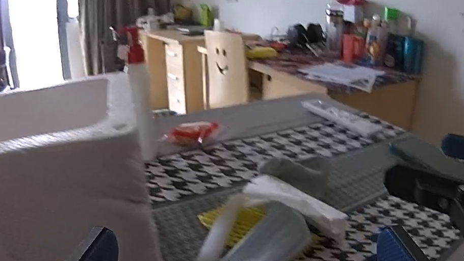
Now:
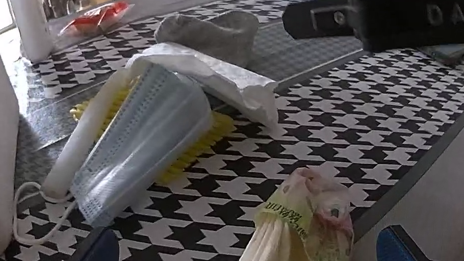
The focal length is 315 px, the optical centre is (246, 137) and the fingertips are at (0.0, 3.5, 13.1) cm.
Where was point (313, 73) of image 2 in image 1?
[365, 203]
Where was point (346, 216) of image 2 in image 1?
out of view
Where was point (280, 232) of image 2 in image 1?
out of view
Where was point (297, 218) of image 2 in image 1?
out of view
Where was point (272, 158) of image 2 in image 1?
out of view
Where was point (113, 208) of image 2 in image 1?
out of view
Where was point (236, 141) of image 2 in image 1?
[318, 250]
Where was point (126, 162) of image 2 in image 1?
out of view
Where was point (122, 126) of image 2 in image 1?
[256, 238]
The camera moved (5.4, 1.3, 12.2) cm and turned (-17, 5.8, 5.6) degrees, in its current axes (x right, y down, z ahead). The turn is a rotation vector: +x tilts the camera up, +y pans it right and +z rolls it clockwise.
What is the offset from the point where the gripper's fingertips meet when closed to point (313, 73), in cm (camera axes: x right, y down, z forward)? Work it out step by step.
Same point in image 1: (365, 203)
Lens distortion: too large to triangulate
Estimated depth ≈ 26.6 cm
Right of the camera ≈ 5.9 cm
Down from the camera ≈ -5.5 cm
From the fingertips = (right, down, depth) - fingertips = (5.9, -5.5, 26.6) - (0.0, 3.5, 13.1) = (5.9, -9.0, 13.5) cm
Between the fingers? no
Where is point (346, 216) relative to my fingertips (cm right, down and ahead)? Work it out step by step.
Same point in image 1: out of view, so can't triangulate
Estimated depth ≈ 13.7 cm
Right of the camera ≈ 4.6 cm
Down from the camera ≈ 3.7 cm
From the fingertips = (right, down, depth) - fingertips = (4.6, 3.7, 13.7) - (0.0, 3.5, 13.1) = (4.6, 0.2, 0.6) cm
Between the fingers? maybe
